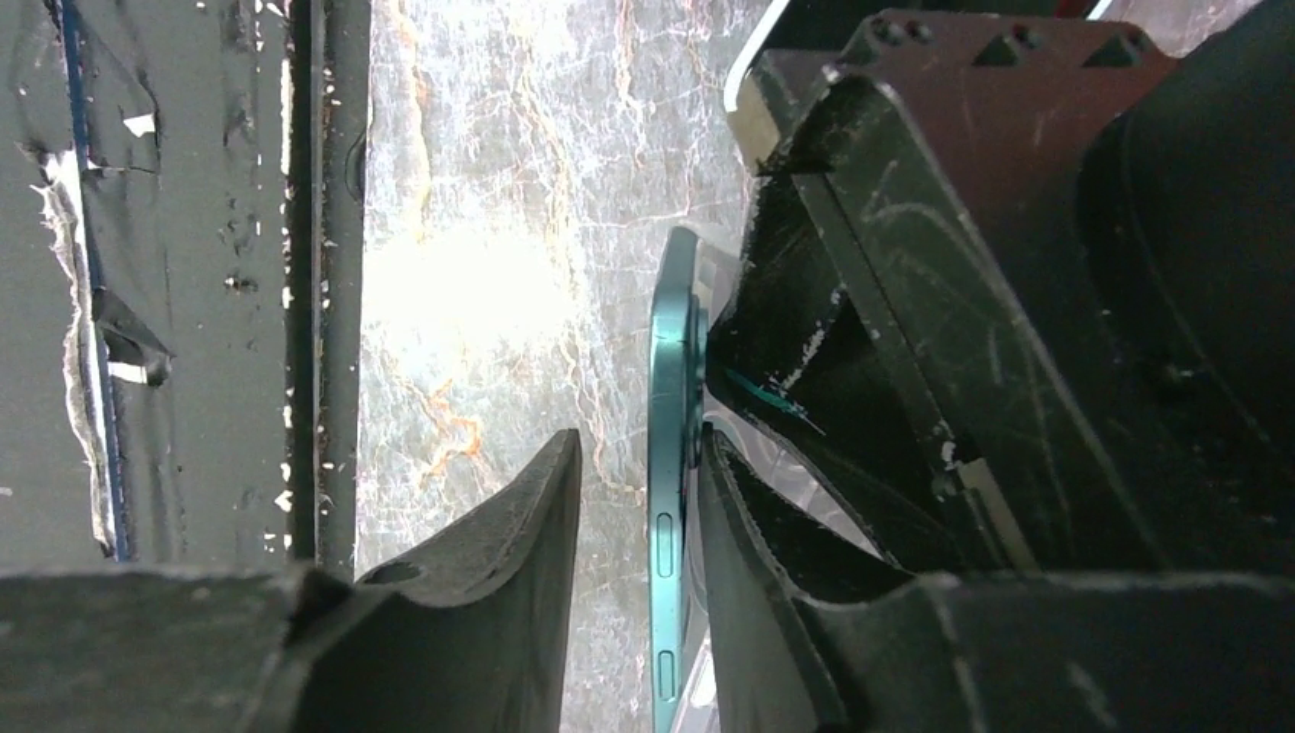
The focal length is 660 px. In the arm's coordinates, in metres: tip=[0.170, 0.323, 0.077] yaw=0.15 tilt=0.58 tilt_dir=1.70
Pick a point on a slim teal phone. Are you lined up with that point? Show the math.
Slim teal phone: at (669, 504)
Spot straight below the gripper: (634, 358)
Offset right in the picture ≈ 0.008 m
Offset up in the picture ≈ -0.009 m
Picture right, in the arm's axes = (cos(yaw), sin(yaw)) = (cos(0.15), sin(0.15)) = (0.989, 0.149)
Picture up, in the arm's axes = (-sin(yaw), cos(yaw)) = (-0.149, 0.989)
Move = offset right · picture right + offset up · picture up = 0.008 · (0.989, 0.149) + (-0.009) · (-0.149, 0.989) = (0.009, -0.008) m
Target = tip + move = (0.170, 0.323) + (0.009, -0.008) = (0.179, 0.315) m
Length of the move = √(0.009² + (-0.008)²) = 0.012 m
Lined up (within 0.02 m)? 0.012 < 0.02, so yes
